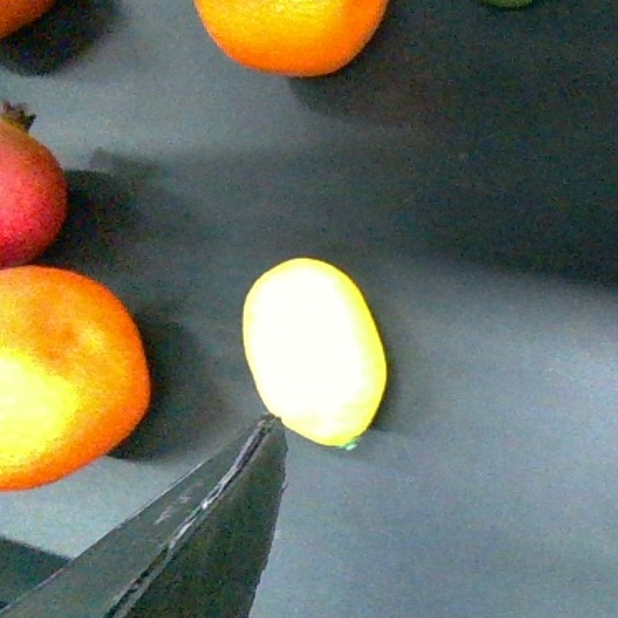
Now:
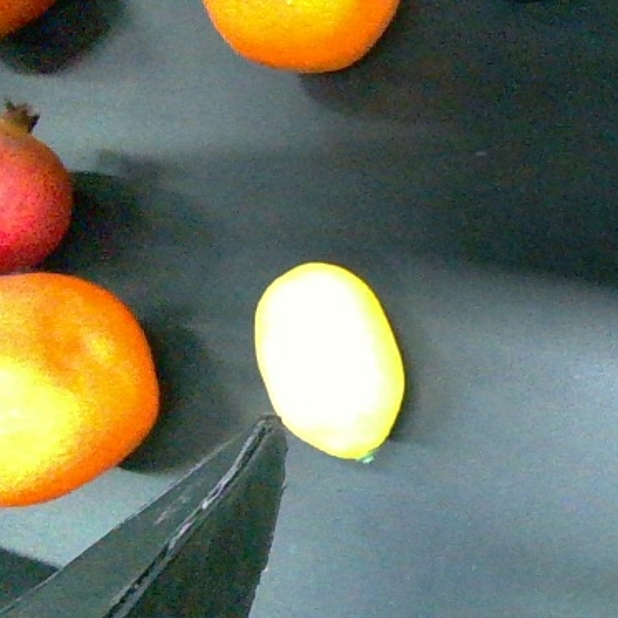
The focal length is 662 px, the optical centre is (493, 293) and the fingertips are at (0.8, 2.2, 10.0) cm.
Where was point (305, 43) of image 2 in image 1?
[295, 49]
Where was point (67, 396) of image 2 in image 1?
[61, 384]
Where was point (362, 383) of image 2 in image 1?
[346, 374]
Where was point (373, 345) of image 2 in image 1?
[357, 336]
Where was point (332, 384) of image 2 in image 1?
[317, 374]
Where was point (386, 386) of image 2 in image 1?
[369, 376]
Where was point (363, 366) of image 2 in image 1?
[347, 358]
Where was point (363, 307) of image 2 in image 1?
[348, 301]
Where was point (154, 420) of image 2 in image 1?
[145, 409]
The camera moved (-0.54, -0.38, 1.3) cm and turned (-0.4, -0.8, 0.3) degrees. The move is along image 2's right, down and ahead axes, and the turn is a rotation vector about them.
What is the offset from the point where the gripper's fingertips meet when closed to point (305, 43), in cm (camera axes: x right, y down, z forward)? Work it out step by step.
Same point in image 1: (295, 49)
Lens distortion: small
Corrected for the turn = (295, 49) rotated by (0.4, 0.8, -0.3) degrees = (303, 46)
Shift in y = 46 - 43 = 3 px, too small to triangulate
Depth ≈ 28.8 cm
Right of the camera = (x - centre x) * depth / focal length = (305 - 493) * 28.8 / 662 = -8.2 cm
Down from the camera = (y - centre y) * depth / focal length = (43 - 293) * 28.8 / 662 = -10.9 cm
Offset = (right, down, depth) - fingertips = (-8.2, -10.9, 28.8) - (0.8, 2.2, 10.0) = (-9.0, -13.1, 18.8) cm
Would closing now pinch that exact spot? no
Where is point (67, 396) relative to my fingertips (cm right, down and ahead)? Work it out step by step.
Same point in image 1: (61, 384)
Lens distortion: small
Corrected for the turn = (61, 384) rotated by (0.4, 0.8, -0.3) degrees = (75, 381)
Shift in y = 381 - 396 = -15 px
Pixels from centre = 381 - 293 = 88 px
Depth = (focal length * move down - pixels from centre * move ahead) / shift = (662 * (-0.38) - 88 * 1.3) / (-15) = (-251.56 - 114.4) / (-15) = -365.96 / (-15) = 24.4 cm
Right of the camera ≈ -15.9 cm
Down from the camera ≈ 3.9 cm
Offset = (right, down, depth) - fingertips = (-15.9, 3.9, 24.4) - (0.8, 2.2, 10.0) = (-16.7, 1.7, 14.4) cm
Would closing now pinch that exact spot? no
